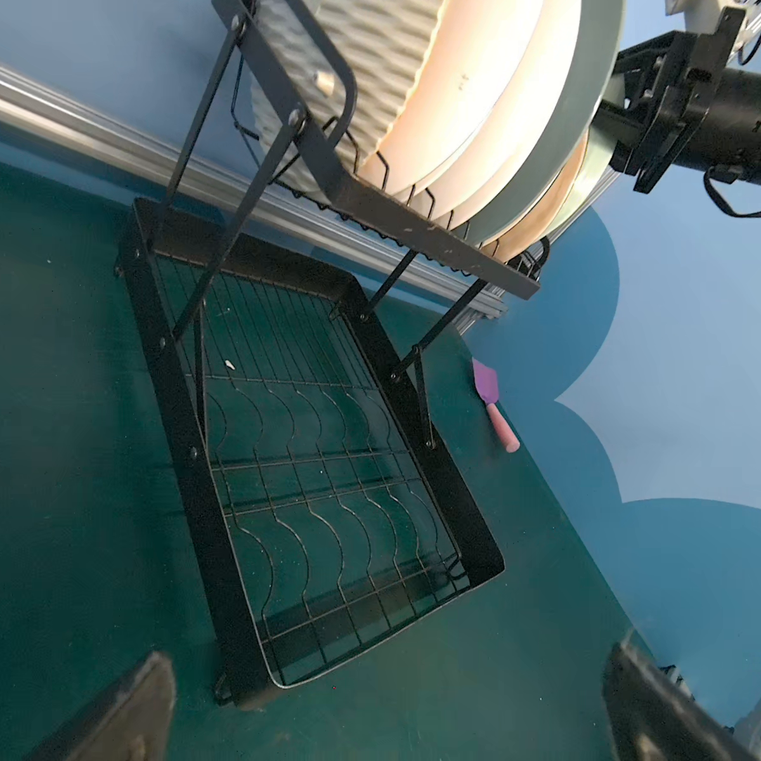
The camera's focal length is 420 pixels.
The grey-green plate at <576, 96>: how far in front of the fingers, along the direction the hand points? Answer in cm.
24.2 cm

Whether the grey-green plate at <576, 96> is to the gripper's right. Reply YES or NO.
YES

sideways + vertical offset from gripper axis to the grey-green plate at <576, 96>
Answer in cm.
11.6 cm to the right, 13.5 cm up

